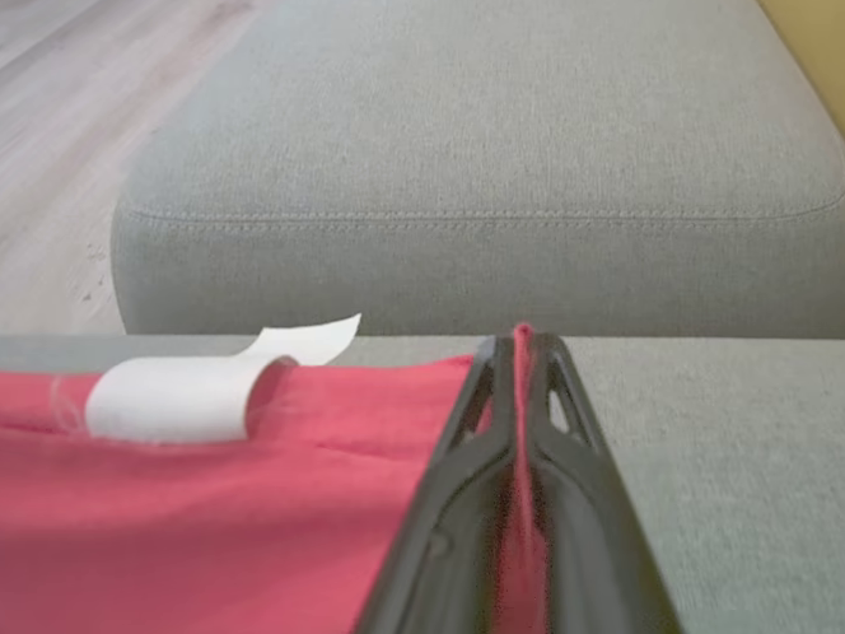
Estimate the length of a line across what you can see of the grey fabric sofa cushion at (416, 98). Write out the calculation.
Physical span ≈ 49.6 cm
Edge pixels: (189, 97), (817, 101)
Span in pixels = √((817 - 189)² + (101 - 97)²) = 628 px
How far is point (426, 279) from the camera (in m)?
0.414
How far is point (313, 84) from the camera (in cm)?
48.9
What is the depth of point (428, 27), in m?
0.546
